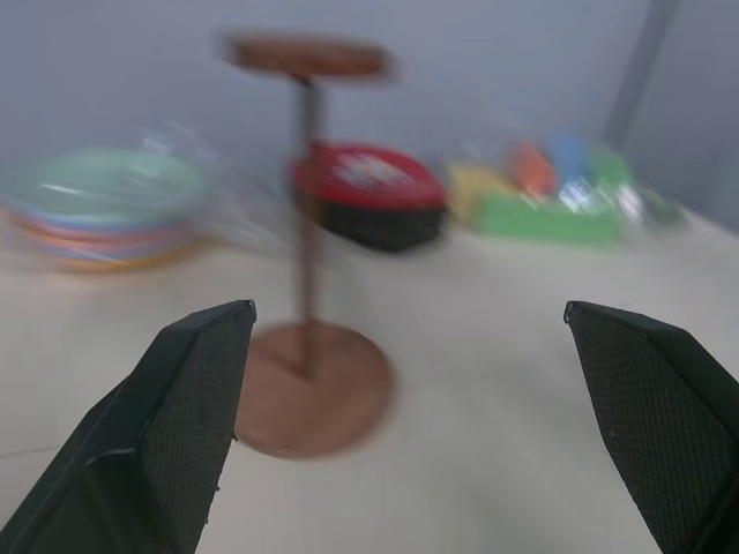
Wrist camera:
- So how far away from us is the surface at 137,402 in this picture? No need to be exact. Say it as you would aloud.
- six centimetres
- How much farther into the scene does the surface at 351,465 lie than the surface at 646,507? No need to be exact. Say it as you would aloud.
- twenty-three centimetres
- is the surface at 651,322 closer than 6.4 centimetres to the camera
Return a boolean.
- false
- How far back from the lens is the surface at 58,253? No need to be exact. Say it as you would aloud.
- forty-five centimetres
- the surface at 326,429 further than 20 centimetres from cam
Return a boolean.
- true
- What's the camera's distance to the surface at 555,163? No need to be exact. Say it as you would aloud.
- sixty-three centimetres
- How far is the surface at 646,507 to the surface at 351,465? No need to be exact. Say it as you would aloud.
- twenty-six centimetres
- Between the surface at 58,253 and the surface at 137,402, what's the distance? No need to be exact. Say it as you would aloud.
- forty-eight centimetres
